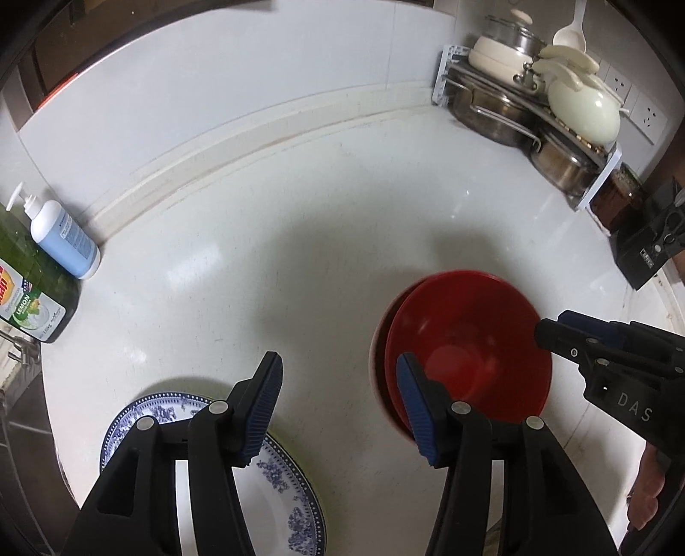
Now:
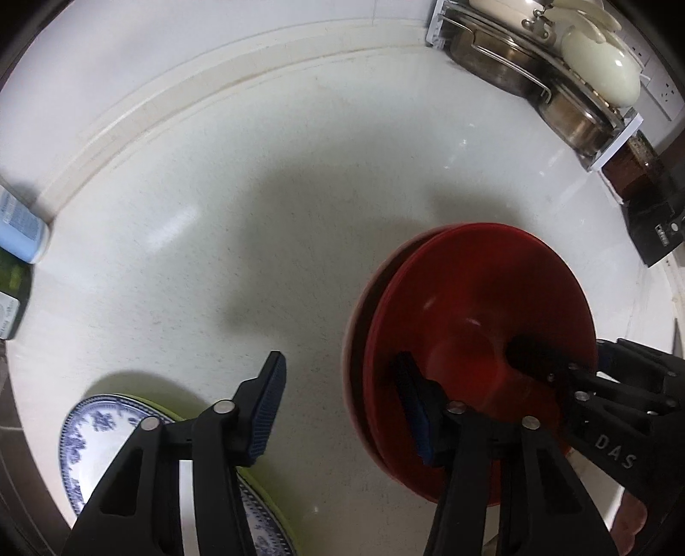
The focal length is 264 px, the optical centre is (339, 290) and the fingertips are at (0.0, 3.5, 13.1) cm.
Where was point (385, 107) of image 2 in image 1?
[397, 168]
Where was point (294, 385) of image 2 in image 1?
[324, 385]
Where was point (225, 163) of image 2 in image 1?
[263, 213]
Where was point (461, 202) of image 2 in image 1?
[460, 249]
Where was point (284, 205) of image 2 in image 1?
[313, 251]
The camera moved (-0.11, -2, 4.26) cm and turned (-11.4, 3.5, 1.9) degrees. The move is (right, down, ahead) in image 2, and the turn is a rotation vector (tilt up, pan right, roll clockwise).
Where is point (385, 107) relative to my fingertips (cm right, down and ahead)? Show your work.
In image 1: (397, 168)
Lens distortion: too large to triangulate
Depth ≈ 22.8 cm
Right of the camera ≈ 4.9 cm
Down from the camera ≈ -19.5 cm
Offset = (right, down, depth) − fingertips = (4.9, -19.5, 22.8) − (0.0, 3.5, 13.1) = (4.9, -23.0, 9.7) cm
Is that point where the fingertips would close? no
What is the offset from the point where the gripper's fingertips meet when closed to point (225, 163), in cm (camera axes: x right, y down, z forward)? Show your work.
In image 1: (263, 213)
Lens distortion: too large to triangulate
Depth ≈ 19.3 cm
Right of the camera ≈ -9.9 cm
Down from the camera ≈ -11.0 cm
Offset = (right, down, depth) − fingertips = (-9.9, -11.0, 19.3) − (0.0, 3.5, 13.1) = (-9.9, -14.5, 6.2) cm
Is that point where the fingertips would close? no
